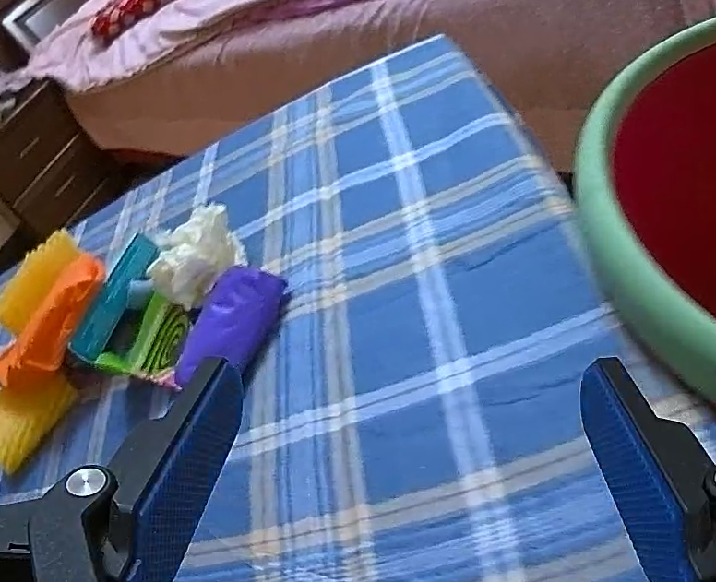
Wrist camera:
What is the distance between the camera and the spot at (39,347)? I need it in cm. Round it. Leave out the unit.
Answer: 29
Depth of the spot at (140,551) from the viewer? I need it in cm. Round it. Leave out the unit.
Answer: 7
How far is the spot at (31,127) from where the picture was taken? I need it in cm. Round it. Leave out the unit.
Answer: 163
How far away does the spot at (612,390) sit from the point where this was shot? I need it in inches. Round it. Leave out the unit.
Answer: 4
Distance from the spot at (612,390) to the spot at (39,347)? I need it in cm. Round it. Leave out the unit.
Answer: 30
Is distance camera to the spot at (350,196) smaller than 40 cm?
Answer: Yep.
